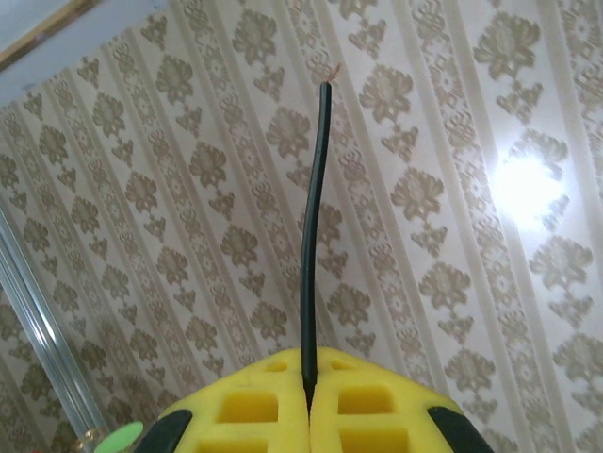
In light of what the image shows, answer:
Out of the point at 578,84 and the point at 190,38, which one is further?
the point at 190,38

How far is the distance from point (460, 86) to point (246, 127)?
11.34 inches

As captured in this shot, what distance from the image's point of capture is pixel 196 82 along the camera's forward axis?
0.54 meters

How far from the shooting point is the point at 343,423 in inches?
2.33

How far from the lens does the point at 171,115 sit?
1.848ft

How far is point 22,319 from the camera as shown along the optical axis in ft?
2.40

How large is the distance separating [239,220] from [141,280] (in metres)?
0.24

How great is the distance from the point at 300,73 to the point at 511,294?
40.6cm

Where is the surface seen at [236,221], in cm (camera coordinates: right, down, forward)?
(-10.7, -0.8, 57.8)

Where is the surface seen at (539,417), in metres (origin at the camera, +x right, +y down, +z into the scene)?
(0.331, 0.269, 0.512)

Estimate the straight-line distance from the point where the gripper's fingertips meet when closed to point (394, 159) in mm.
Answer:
425

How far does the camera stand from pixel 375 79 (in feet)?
1.52

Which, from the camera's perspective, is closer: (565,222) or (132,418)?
(565,222)

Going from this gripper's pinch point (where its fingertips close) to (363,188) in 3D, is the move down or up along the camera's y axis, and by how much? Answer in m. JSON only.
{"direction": "up", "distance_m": 0.088}

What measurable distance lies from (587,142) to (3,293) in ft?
3.26

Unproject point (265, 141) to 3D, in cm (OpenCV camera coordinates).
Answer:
(-5.6, -12.2, 52.9)

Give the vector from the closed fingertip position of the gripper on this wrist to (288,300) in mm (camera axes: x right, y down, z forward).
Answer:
(-26, 83, 494)

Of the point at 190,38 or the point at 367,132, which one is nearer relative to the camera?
the point at 367,132

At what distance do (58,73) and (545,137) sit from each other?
72.7cm

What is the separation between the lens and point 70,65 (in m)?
0.59

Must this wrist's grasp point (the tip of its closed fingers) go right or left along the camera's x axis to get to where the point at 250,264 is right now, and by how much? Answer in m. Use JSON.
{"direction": "left", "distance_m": 0.088}

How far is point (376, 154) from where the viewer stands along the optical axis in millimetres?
488

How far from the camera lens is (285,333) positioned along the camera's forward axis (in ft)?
1.98

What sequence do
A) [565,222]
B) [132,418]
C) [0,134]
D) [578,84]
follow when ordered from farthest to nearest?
1. [132,418]
2. [0,134]
3. [565,222]
4. [578,84]

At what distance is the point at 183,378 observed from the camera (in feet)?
2.30

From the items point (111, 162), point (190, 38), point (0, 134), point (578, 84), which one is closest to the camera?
point (578, 84)

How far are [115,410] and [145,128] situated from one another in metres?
0.61
